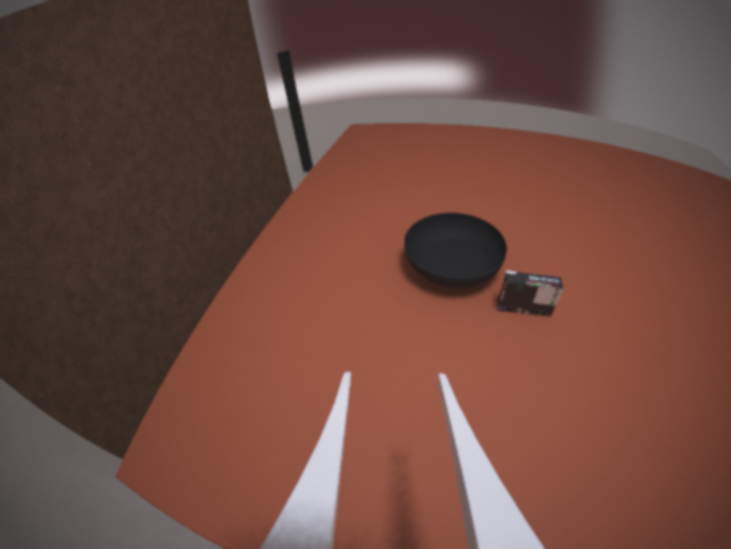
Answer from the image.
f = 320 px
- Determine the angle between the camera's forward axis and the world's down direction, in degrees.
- 46°
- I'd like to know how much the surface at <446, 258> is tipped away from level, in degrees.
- 0°
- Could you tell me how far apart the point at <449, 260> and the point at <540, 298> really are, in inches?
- 4 in
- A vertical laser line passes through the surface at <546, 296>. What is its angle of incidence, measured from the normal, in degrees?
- 90°
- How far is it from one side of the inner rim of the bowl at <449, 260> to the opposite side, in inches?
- 4 in
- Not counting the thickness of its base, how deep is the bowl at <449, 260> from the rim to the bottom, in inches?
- 1 in
